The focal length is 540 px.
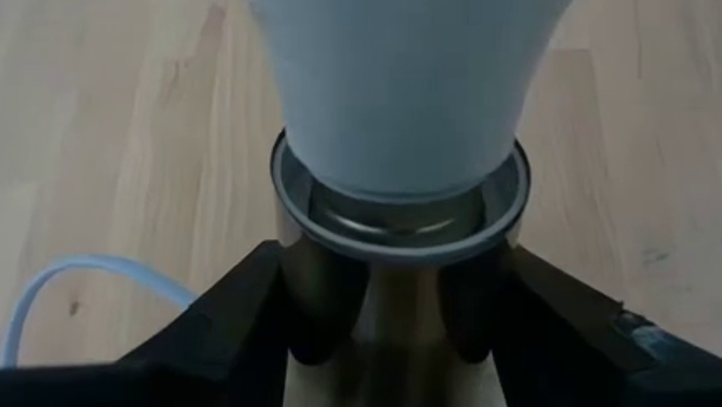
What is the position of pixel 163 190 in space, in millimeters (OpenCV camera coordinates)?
(-89, -6, 242)

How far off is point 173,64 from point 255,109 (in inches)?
2.12

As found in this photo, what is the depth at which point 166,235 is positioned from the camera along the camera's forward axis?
23.5 cm

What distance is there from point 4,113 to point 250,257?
24.9 cm

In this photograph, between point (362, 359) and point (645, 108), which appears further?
point (645, 108)

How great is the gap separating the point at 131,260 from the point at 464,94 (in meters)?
0.213

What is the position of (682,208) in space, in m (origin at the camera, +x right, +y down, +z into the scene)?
(0.117, 0.002, 0.203)

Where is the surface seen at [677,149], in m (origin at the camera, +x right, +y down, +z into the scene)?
(0.120, -0.021, 0.209)

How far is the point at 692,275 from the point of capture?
7.70 inches

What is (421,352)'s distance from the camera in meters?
0.082

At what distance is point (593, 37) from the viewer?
0.228 m

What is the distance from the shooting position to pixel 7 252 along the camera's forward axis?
246mm

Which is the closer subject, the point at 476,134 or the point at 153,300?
the point at 476,134

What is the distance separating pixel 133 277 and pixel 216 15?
13.3cm

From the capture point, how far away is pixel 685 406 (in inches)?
2.12

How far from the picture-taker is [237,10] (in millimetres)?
264

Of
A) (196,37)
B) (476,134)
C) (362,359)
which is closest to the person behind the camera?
(476,134)

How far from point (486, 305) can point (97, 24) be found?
0.275 meters

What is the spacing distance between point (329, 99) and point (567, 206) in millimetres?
172

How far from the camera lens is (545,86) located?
225mm

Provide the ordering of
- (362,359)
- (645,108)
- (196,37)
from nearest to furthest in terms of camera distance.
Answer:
(362,359), (645,108), (196,37)

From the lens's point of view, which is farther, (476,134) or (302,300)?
(302,300)

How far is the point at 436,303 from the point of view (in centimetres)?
7.6
